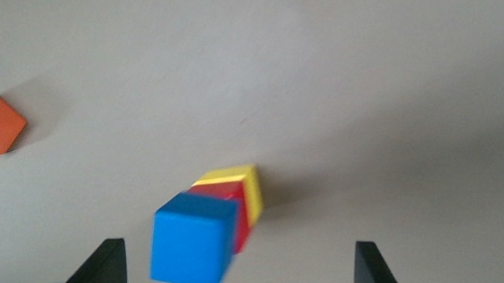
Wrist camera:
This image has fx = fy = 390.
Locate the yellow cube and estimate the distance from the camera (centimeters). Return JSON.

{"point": [246, 183], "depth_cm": 35.4}

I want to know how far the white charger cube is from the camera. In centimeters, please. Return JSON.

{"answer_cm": null}

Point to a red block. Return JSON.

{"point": [243, 223]}

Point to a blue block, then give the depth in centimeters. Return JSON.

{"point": [192, 244], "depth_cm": 25.2}

